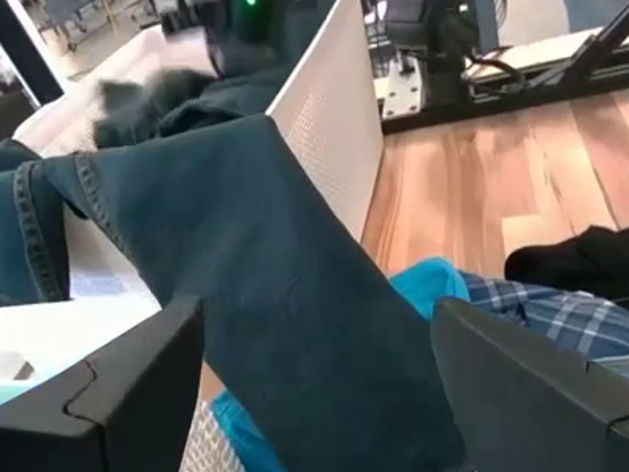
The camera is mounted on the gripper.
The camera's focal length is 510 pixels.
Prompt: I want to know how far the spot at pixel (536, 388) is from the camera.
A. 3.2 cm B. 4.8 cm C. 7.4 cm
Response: C.

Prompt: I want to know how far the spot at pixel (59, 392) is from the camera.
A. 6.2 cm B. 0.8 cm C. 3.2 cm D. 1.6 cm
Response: A.

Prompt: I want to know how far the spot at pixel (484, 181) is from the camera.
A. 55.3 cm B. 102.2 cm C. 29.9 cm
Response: A.

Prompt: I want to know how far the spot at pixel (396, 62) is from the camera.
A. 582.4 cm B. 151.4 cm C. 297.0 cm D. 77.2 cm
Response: D.

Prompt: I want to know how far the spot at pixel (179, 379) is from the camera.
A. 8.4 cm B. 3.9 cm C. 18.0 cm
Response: A.

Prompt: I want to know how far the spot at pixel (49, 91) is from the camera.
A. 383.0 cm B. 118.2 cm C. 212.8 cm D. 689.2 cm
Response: C.

